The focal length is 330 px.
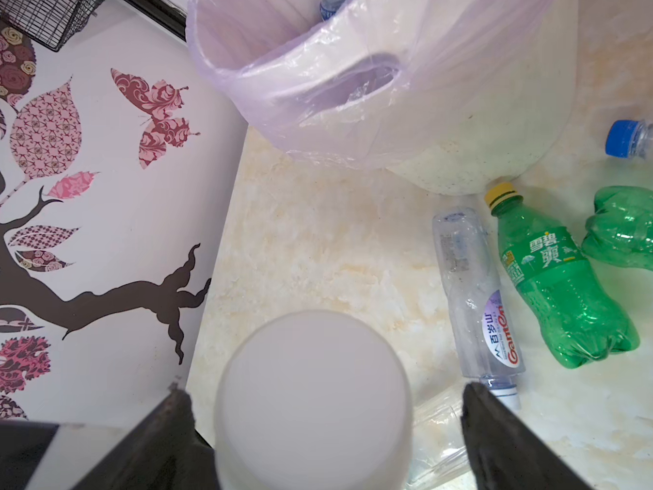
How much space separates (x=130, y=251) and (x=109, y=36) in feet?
1.236

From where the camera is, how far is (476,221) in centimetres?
35.7

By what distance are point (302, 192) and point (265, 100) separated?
382mm

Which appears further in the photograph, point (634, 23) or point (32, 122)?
point (32, 122)

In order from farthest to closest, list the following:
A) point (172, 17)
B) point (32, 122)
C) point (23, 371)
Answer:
1. point (172, 17)
2. point (23, 371)
3. point (32, 122)

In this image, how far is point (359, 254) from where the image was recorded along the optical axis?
475 millimetres

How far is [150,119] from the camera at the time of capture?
642 millimetres

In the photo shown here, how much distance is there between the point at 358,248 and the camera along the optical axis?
47.8cm

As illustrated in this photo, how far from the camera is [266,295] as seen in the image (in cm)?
58.9

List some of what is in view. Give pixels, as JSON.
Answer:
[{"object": "clear Ganten bottle", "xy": [478, 302]}]

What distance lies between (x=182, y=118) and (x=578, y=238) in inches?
28.01

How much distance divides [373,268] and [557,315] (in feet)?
0.733

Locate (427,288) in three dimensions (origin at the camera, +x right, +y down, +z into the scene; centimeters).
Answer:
(12.3, 4.8, 40.4)

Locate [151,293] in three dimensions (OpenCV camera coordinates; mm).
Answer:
(-366, 93, 695)

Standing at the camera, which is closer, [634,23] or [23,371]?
[634,23]

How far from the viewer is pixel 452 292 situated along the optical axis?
0.353 meters

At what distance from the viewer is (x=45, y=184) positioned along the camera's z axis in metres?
0.540

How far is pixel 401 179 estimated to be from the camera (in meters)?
0.451
